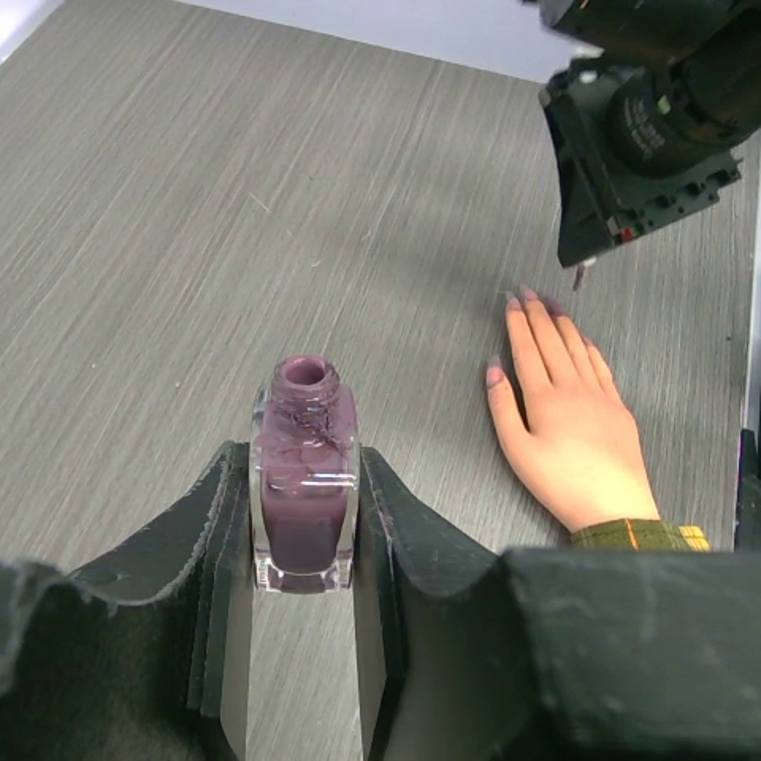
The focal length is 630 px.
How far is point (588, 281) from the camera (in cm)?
47.2
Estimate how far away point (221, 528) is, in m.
0.095
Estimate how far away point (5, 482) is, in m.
0.399
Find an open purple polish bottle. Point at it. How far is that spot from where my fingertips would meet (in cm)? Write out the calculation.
Where the fingertips would meet: pixel (302, 460), depth ≈ 14.9 cm
Open purple polish bottle: pixel (305, 476), depth ≈ 10.8 cm
Forward = object depth - fingertip depth = 10.8 - 14.9 = -4.1 cm
Right of the fingertips ≈ 0.1 cm
Down from the fingertips ≈ -0.2 cm
Distance = √(forward² + right² + down²) = √((-4.1)² + 0.1² + (-0.2)²) = 4.1 cm
